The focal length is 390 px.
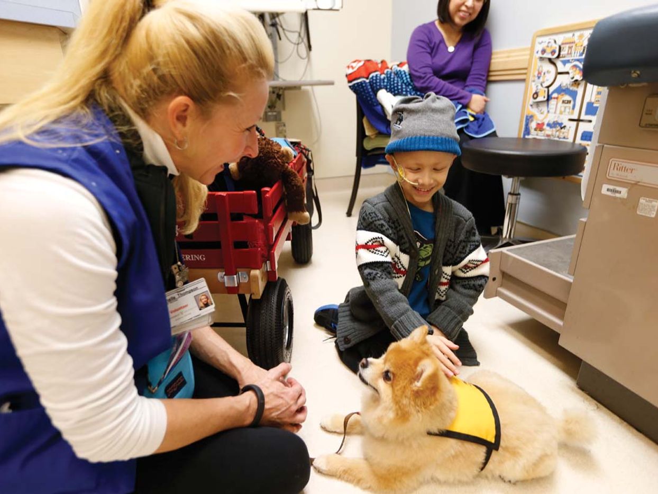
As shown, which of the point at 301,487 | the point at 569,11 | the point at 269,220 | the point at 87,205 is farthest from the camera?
the point at 569,11

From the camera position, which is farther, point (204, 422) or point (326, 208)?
point (326, 208)

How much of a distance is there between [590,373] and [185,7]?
1233 millimetres

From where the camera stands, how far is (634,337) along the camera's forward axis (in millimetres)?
898

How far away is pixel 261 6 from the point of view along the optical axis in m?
2.22

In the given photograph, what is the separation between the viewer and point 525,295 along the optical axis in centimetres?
127

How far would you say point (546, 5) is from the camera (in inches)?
73.1

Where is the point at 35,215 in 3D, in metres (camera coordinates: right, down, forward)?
(-0.30, -0.03, 0.40)

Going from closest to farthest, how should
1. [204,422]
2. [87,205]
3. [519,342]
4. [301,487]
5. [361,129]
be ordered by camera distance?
[87,205], [204,422], [301,487], [519,342], [361,129]

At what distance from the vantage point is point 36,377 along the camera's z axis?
42 centimetres

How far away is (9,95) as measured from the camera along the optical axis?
1.17 metres

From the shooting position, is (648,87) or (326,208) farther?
(326,208)

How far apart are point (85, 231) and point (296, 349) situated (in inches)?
37.2

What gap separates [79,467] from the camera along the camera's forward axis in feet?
1.62

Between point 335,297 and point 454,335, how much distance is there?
0.62 metres

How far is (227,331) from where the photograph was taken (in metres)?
1.35

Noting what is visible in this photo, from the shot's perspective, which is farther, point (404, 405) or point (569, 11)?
point (569, 11)

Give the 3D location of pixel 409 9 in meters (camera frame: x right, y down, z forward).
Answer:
(0.57, -1.68, 2.80)

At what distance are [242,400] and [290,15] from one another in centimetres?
277

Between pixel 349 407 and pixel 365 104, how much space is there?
5.69ft

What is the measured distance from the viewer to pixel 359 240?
3.51ft

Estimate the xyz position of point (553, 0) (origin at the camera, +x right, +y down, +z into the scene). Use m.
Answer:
(1.03, -1.13, 1.81)

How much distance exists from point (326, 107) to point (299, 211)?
80.0 inches
